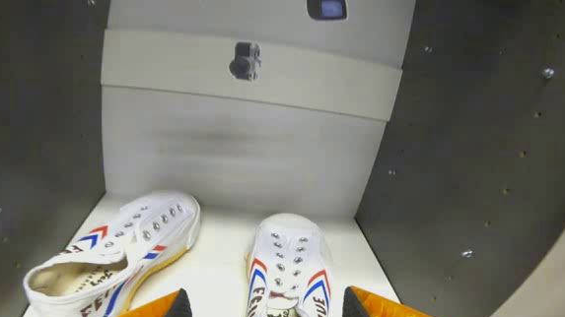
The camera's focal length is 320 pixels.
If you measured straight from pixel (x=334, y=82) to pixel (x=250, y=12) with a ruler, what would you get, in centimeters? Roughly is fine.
Roughly 14 cm.

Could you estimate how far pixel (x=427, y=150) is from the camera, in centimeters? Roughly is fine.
It's about 31 cm away.

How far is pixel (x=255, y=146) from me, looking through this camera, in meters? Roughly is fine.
Depth: 0.40 m.

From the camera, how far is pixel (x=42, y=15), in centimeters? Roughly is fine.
It's about 19 cm away.

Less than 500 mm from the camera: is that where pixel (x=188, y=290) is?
yes

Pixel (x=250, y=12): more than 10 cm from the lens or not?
yes

